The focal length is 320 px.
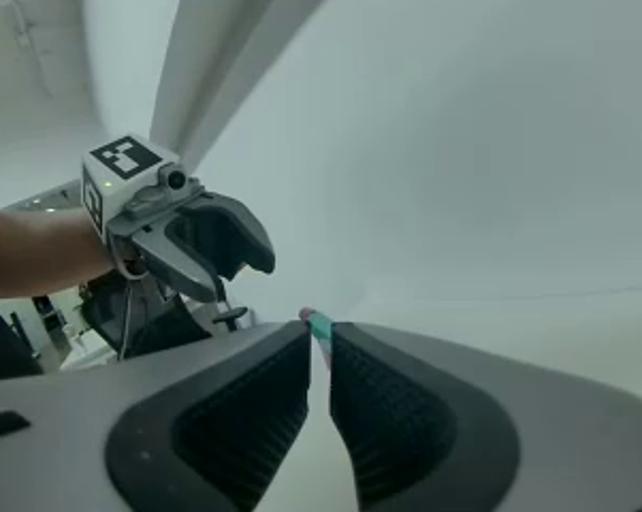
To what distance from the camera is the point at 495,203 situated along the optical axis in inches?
15.37

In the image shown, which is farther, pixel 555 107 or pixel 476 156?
pixel 476 156

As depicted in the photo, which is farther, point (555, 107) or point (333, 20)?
point (333, 20)

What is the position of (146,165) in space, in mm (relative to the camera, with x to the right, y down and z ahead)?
(-165, -78, 270)

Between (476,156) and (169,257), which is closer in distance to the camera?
(169,257)

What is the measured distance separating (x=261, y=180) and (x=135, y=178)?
0.581 meters

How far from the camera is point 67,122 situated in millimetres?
2546

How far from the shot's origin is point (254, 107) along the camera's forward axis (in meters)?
0.672

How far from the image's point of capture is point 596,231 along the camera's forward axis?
12.30 inches

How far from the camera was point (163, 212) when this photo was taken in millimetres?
275

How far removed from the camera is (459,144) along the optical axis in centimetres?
37.7

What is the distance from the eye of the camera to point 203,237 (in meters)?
0.307

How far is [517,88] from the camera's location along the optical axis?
0.286 meters

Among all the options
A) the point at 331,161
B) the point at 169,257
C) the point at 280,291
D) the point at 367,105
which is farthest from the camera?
the point at 280,291

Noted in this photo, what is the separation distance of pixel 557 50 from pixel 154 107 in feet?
3.083

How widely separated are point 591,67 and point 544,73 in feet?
0.160

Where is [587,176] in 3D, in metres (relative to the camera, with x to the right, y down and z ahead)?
(0.290, -0.069, 0.286)

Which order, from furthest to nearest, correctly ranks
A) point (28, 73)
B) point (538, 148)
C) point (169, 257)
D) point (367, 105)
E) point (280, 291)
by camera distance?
point (28, 73), point (280, 291), point (367, 105), point (538, 148), point (169, 257)

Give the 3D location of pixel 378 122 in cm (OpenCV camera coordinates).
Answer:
(8.9, -19.7, 45.1)

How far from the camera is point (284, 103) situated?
1.919ft

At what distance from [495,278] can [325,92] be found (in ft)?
1.317

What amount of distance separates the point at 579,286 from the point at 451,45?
1.132 ft

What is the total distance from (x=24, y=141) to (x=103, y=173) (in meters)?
3.549
